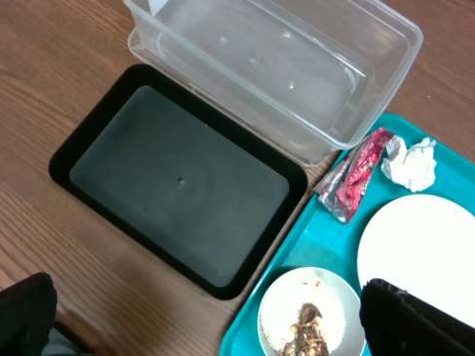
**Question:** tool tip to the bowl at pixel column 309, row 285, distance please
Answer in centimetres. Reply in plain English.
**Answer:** Distance from the claw tips to the bowl at pixel column 309, row 285 is estimated at 32.6 centimetres.

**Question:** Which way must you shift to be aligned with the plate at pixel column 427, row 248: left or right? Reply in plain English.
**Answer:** To reach the plate at pixel column 427, row 248, the hand has to go right.

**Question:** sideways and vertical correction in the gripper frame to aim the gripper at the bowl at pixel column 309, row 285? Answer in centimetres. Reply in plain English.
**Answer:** Aligning the claw with the bowl at pixel column 309, row 285 in gripper coordinates takes 11.9 centimetres to the right and 21.1 centimetres down.

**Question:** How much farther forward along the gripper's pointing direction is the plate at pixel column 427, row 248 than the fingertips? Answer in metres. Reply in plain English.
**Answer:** Along the tool axis, the plate at pixel column 427, row 248 sits beyond the tool tip by 0.258 metres.

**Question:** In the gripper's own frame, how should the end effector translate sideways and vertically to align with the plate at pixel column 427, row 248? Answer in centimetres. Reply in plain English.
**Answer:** To center the plate at pixel column 427, row 248 on the tool axis, the gripper moves 28.0 centimetres to the right and 18.9 centimetres down.

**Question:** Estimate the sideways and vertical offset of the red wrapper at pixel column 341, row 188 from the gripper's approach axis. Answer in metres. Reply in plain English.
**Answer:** The in-plane displacement from the gripper axis to the red wrapper at pixel column 341, row 188 amounts to 0.164 metres to the right and 0.114 metres down.

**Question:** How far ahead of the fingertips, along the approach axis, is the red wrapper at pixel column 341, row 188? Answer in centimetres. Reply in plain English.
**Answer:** Moving straight along its axis, the tool tip reaches the level of the red wrapper at pixel column 341, row 188 after 28.3 centimetres.

